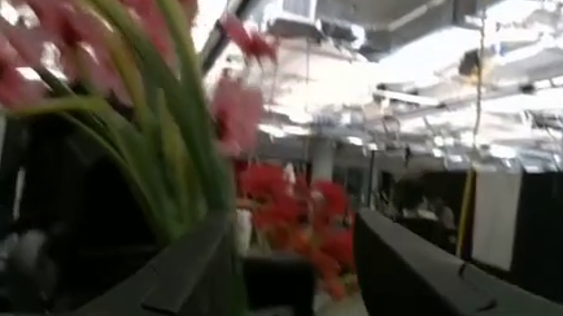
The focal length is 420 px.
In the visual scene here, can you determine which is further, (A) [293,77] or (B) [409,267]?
(A) [293,77]

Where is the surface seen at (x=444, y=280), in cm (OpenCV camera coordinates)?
(2.6, 2.0, 7.0)

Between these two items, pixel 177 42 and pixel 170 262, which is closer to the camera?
pixel 170 262

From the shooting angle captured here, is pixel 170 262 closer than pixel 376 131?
Yes

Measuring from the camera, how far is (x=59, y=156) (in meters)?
0.21

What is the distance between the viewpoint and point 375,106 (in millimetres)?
4814

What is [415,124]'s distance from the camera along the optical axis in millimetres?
4913

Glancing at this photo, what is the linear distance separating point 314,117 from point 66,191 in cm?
456.1

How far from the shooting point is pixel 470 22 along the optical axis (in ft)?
11.70

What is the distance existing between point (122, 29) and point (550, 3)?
383.7 centimetres

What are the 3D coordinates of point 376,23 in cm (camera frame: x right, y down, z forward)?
(85.9, -122.7, 389.8)

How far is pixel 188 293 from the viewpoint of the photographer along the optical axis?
2.60 inches

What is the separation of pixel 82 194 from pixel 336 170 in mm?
4703

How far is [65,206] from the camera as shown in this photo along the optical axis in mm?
205

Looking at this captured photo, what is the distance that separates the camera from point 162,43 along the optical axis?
0.487 feet

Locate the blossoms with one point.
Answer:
(79, 27)

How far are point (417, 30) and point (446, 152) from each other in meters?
1.71

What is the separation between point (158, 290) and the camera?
63 mm
